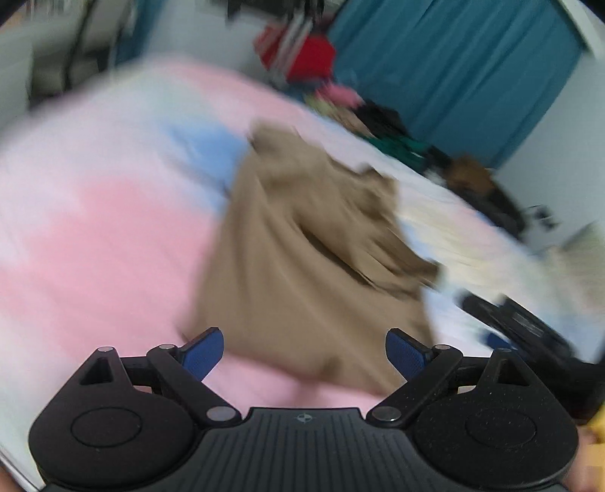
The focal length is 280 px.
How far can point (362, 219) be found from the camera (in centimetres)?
37.0

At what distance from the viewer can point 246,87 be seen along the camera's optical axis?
58.6 centimetres

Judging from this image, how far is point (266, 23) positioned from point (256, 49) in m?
0.317

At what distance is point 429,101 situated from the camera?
1469mm

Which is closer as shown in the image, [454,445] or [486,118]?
[454,445]

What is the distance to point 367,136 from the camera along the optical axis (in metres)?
1.301

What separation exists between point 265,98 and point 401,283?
0.548 metres

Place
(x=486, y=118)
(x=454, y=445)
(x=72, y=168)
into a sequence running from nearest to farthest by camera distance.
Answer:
1. (x=454, y=445)
2. (x=72, y=168)
3. (x=486, y=118)

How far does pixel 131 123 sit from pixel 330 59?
3.883 ft

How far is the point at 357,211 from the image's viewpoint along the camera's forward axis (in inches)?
14.50

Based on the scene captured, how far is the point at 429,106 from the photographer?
1.494 meters

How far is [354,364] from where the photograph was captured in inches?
9.38

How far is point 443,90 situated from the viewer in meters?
1.398

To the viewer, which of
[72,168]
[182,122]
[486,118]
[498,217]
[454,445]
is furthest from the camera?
[486,118]

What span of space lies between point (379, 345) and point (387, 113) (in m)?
1.553

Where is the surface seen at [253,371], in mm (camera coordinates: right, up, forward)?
(-40, -83, 205)

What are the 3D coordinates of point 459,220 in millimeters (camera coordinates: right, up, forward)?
(461, 130, 741)

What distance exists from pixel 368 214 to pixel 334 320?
0.571 ft

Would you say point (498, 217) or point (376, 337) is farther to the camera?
point (498, 217)

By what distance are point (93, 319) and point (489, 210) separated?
1.598 meters

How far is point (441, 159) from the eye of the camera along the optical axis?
1.729 metres

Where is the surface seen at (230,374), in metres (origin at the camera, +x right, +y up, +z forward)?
(-0.055, -0.083, 0.194)

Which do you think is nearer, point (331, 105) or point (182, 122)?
point (182, 122)
